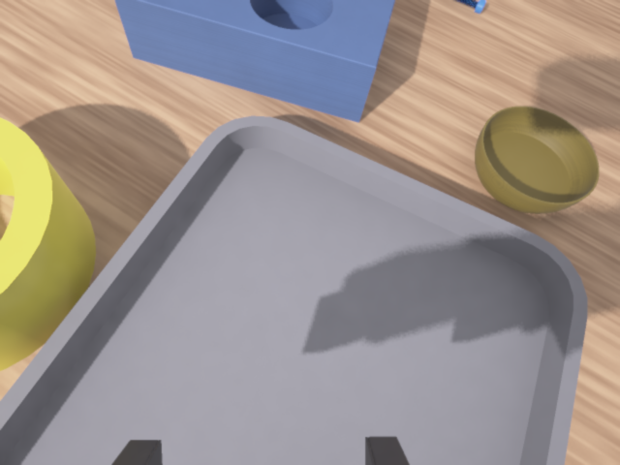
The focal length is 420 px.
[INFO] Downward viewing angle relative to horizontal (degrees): 63°
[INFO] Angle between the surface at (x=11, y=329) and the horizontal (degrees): 90°
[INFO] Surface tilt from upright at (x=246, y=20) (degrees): 90°
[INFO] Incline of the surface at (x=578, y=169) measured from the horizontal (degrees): 73°
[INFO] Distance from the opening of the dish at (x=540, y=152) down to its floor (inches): 0.7 inches
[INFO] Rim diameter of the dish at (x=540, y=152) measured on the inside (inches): 2.5 inches
